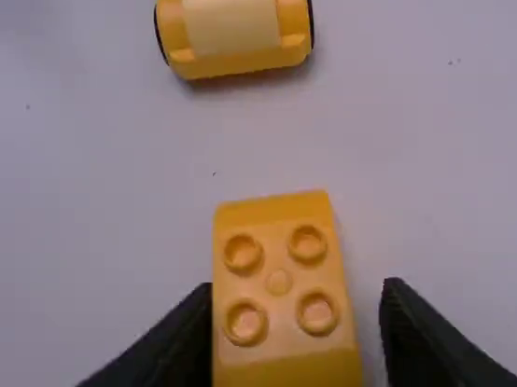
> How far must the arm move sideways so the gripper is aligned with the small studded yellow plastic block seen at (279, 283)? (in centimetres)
Left: 0.5 cm
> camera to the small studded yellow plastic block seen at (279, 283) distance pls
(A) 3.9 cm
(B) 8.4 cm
B
